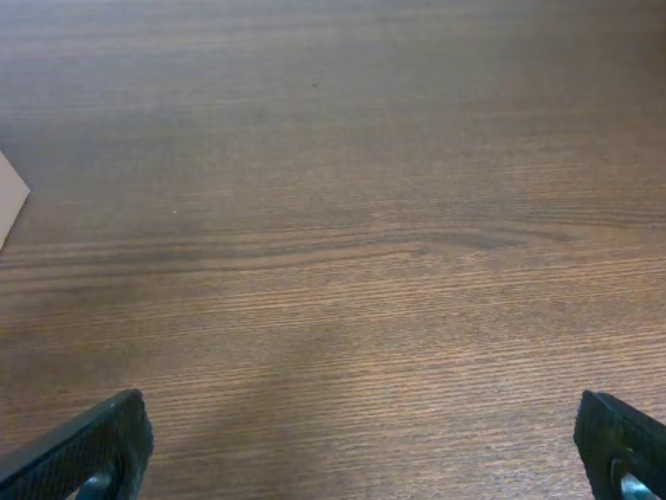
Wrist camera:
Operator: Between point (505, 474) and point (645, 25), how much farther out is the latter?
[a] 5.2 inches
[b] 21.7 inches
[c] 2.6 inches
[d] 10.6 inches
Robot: [d] 10.6 inches
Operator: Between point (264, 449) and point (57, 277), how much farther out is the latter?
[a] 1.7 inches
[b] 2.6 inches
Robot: [b] 2.6 inches
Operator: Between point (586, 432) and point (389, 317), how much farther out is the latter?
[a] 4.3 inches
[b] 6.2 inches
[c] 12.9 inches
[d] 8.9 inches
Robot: [b] 6.2 inches
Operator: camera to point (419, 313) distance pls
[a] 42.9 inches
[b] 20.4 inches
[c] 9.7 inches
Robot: [c] 9.7 inches
